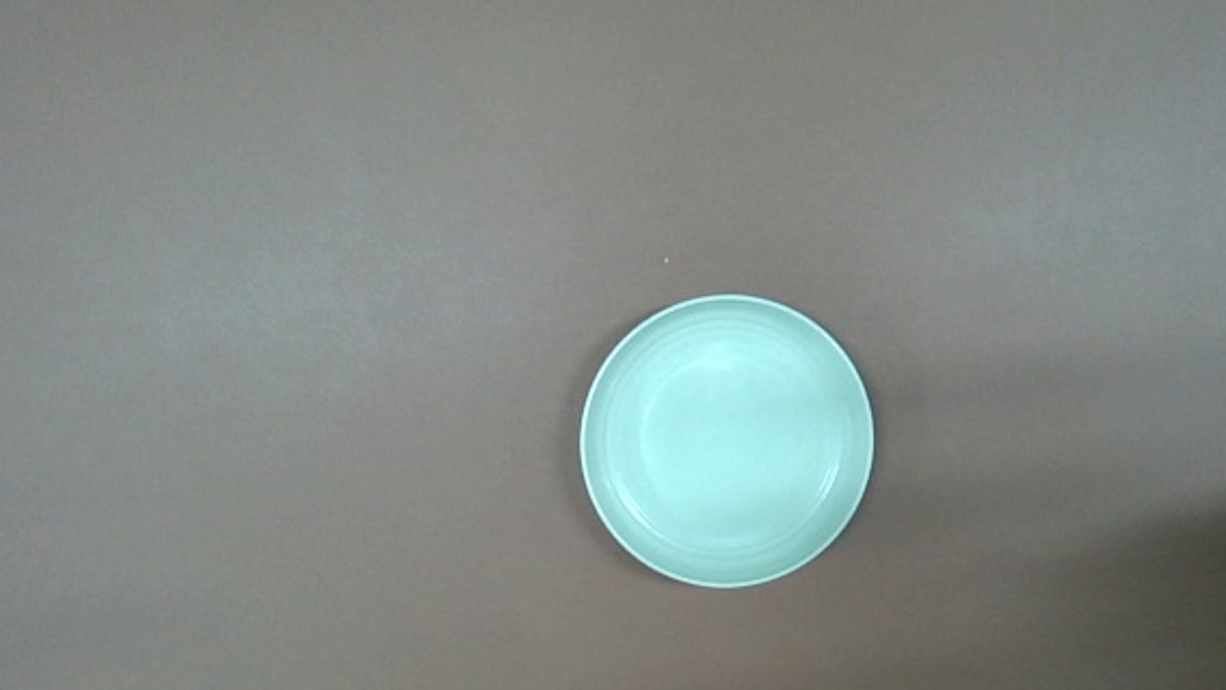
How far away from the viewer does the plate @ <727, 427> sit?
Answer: 54.4 centimeters
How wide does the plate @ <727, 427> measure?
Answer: 18.6 centimeters
